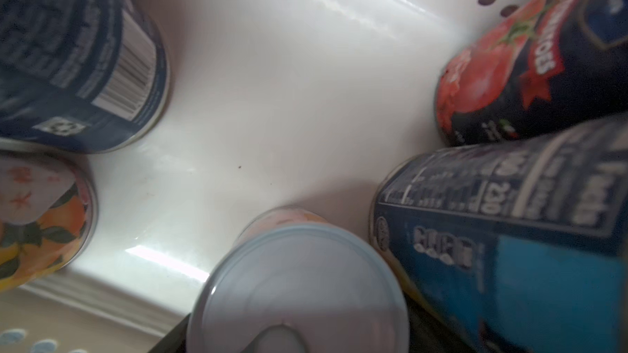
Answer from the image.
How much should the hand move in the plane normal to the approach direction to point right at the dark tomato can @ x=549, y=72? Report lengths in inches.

right 3.5 inches, up 3.4 inches

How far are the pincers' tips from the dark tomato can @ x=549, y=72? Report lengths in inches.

5.0 inches

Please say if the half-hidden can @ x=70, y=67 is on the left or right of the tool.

left

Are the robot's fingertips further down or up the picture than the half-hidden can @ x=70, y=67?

down

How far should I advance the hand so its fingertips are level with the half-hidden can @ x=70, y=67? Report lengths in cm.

2.1 centimetres

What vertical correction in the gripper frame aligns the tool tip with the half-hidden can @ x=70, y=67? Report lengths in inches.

up 3.5 inches

